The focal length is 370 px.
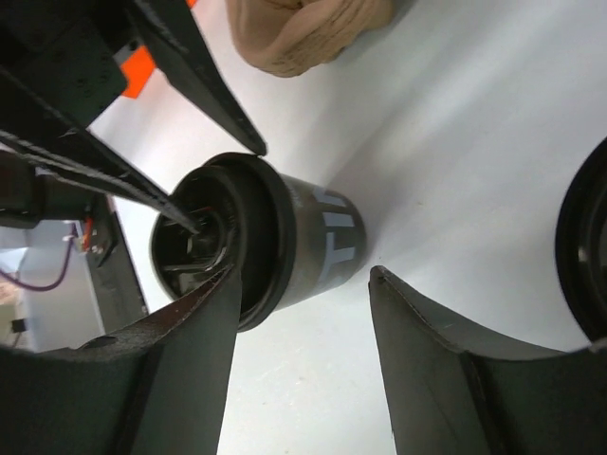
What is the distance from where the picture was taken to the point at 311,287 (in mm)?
185

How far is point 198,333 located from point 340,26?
16.6 cm

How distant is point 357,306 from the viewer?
24.4cm

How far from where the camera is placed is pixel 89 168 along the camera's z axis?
13.9 centimetres

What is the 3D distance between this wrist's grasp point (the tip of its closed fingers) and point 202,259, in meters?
0.055

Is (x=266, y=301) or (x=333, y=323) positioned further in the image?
(x=333, y=323)

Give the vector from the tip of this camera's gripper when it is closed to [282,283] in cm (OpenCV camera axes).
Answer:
(-1.0, 0.6, 0.8)

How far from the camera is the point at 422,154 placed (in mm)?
215

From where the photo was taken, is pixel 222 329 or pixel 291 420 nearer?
pixel 222 329

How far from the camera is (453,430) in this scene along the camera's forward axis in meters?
0.069

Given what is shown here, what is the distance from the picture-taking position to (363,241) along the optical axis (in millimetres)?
231

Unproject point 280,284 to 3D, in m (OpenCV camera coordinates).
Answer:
(-0.012, 0.023, 0.157)

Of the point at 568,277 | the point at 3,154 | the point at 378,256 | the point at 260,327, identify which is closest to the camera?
the point at 568,277

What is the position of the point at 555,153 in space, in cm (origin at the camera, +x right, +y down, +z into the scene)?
(11.6, -3.6, 17.2)

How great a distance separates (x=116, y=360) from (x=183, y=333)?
0.088 feet

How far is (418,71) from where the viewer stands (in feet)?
0.707

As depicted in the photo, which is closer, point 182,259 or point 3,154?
point 182,259

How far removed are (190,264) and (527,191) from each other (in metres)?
0.168

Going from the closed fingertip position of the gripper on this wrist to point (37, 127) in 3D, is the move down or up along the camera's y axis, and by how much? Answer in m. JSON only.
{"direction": "up", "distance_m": 0.052}

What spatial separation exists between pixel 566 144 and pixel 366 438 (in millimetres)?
206

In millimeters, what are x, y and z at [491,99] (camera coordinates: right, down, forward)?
(95, -68, 190)

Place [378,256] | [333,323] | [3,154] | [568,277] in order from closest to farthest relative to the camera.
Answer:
1. [568,277]
2. [378,256]
3. [333,323]
4. [3,154]

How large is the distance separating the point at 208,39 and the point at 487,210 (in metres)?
0.302

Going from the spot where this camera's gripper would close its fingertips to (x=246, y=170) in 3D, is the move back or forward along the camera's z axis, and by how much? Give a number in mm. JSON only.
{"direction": "forward", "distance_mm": 20}

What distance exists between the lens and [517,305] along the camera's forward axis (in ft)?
0.600

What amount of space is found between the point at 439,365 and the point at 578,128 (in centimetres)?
15.4

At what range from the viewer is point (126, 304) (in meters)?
0.466
